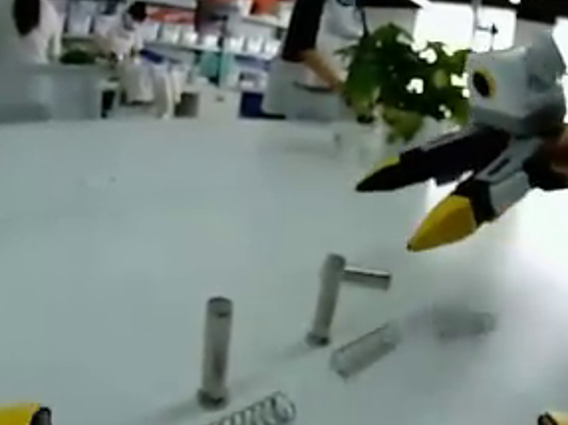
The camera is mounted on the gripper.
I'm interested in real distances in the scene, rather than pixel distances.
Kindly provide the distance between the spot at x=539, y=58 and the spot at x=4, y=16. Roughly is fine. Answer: Roughly 2510mm.
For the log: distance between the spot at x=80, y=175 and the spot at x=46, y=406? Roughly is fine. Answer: Roughly 441mm.
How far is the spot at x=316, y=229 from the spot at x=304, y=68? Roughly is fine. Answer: Roughly 1267mm.
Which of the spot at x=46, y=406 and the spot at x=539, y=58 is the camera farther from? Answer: The spot at x=539, y=58.
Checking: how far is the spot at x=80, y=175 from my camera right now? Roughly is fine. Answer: Roughly 545mm.
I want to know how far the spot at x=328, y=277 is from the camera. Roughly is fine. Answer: Roughly 242mm.
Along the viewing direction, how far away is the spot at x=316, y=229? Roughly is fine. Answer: Roughly 466mm.
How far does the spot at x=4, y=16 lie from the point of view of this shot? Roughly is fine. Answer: Roughly 1774mm.
